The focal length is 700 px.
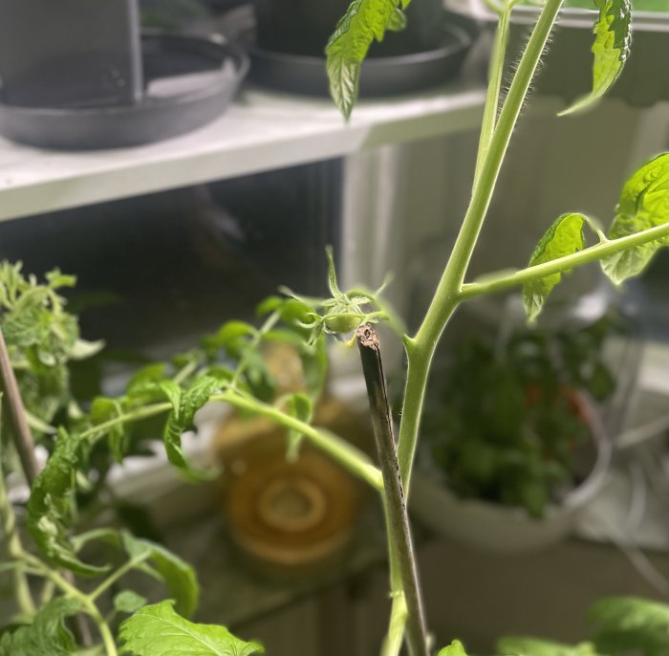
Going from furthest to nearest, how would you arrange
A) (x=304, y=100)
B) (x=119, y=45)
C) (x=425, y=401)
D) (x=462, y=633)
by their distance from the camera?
(x=462, y=633), (x=425, y=401), (x=304, y=100), (x=119, y=45)

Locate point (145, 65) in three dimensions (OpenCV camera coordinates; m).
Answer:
(-0.17, -0.24, 0.64)

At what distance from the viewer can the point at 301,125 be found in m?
0.62

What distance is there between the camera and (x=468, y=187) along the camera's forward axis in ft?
2.24

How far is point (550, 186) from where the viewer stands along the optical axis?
853 millimetres

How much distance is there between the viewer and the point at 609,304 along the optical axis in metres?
0.92

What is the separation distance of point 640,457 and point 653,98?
28.1 inches

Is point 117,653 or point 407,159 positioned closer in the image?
point 117,653

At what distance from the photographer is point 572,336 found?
33.2 inches

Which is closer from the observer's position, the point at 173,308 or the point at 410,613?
the point at 410,613

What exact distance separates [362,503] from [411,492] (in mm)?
95

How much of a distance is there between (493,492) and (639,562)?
342mm

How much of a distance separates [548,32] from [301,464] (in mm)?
765

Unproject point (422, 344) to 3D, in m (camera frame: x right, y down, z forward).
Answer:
(0.04, 0.01, 0.35)

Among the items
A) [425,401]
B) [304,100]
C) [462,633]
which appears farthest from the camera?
[462,633]

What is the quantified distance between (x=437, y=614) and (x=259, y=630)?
39 centimetres

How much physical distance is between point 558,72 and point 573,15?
0.06 metres

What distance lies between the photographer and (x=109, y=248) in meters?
0.65

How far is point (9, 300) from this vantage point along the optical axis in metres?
0.48

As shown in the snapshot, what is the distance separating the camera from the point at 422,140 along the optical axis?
28.8 inches

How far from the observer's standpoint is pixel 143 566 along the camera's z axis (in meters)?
0.48

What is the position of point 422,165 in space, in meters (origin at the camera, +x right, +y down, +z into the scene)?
(0.10, -0.18, 0.77)

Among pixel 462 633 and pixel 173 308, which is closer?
pixel 173 308
